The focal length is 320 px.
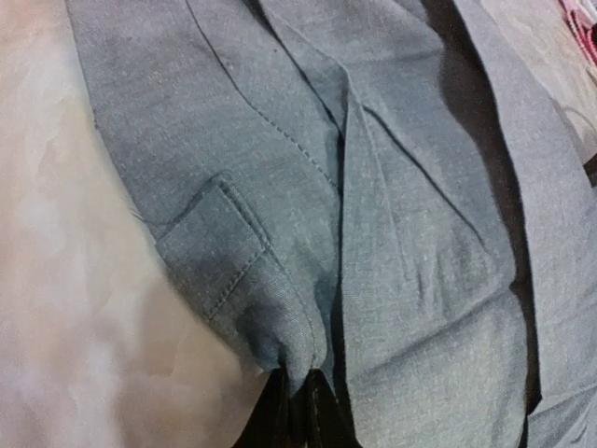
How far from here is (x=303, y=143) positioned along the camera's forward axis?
0.110 meters

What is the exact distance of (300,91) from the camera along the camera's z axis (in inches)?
4.61

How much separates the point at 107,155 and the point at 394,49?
137mm

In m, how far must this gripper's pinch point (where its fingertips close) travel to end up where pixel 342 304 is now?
0.030

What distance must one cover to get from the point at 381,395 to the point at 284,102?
0.110 m

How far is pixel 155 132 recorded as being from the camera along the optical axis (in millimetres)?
100

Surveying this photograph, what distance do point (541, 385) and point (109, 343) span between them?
179 millimetres

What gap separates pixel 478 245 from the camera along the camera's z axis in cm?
11.3

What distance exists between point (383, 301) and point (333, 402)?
0.038m

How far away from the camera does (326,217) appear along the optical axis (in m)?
0.101

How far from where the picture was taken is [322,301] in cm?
9.4

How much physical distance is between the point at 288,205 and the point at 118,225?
0.184 feet

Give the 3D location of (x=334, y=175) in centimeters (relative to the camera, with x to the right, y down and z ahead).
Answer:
(1.3, -1.5, 10.8)

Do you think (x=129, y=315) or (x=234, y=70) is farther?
(x=234, y=70)

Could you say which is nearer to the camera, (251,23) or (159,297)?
(159,297)

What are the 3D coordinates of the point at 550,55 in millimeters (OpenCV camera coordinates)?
(245, -158, 209)

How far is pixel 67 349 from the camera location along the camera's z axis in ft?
0.258

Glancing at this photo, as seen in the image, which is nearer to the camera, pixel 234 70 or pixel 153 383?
pixel 153 383

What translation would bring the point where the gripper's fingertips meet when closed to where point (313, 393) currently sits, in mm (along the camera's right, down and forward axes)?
(4, -6, -17)

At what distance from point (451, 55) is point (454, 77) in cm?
1.7

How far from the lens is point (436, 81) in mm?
141

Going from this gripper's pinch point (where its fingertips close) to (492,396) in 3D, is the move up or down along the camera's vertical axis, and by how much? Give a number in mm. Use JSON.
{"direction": "down", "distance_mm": 19}

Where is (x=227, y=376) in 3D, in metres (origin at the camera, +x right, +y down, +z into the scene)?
(-0.022, 0.050, 0.091)

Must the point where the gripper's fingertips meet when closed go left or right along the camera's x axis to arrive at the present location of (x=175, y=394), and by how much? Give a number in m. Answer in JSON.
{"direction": "left", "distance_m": 0.039}

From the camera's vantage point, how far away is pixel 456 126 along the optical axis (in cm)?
13.6
